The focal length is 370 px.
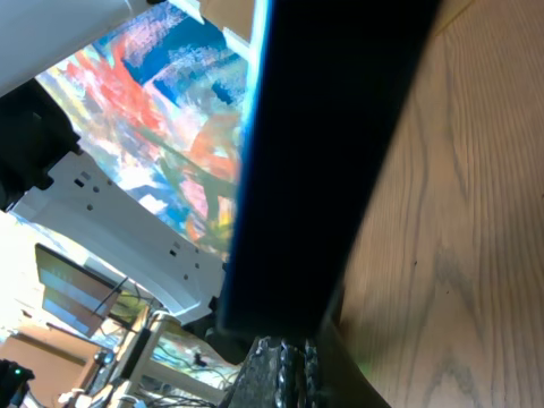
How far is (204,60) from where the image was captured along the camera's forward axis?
866 mm

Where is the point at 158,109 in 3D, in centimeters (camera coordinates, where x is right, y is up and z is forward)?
(-31.2, 26.0, 102.0)

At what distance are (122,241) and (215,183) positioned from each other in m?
0.846

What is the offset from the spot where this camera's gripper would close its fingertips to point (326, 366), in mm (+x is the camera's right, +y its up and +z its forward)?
(6, 5, -29)

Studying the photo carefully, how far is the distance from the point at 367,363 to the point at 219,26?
70.8cm

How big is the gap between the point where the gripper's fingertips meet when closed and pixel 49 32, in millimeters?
218

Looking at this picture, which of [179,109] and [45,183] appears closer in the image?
[45,183]

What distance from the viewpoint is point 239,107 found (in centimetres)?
93.3

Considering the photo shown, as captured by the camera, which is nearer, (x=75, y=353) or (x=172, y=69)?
(x=172, y=69)

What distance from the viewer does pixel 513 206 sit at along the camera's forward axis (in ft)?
1.044

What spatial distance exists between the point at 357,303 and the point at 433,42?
503 mm

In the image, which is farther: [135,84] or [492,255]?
[135,84]

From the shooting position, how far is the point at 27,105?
30.7cm

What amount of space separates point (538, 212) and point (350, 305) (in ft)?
0.780

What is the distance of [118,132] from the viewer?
113.5cm

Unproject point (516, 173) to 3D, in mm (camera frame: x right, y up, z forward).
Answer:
(230, 28, 334)

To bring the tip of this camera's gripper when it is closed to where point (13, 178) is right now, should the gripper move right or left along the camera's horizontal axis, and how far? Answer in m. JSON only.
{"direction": "left", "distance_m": 0.205}

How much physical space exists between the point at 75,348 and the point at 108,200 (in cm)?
378.0

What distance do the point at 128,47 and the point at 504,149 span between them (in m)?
0.858

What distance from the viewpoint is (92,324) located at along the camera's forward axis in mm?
2192

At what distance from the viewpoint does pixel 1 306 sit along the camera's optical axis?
3.047 metres

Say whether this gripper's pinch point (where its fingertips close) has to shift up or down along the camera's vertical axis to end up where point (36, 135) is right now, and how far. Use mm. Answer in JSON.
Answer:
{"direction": "up", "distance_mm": 91}

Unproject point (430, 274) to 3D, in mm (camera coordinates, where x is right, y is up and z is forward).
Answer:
(160, -71, 364)

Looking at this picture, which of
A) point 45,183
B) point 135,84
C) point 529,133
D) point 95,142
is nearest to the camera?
point 45,183

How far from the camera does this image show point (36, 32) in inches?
8.31

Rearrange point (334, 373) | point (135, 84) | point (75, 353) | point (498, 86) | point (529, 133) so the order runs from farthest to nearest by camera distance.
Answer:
point (75, 353), point (135, 84), point (498, 86), point (529, 133), point (334, 373)

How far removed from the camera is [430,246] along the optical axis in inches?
15.20
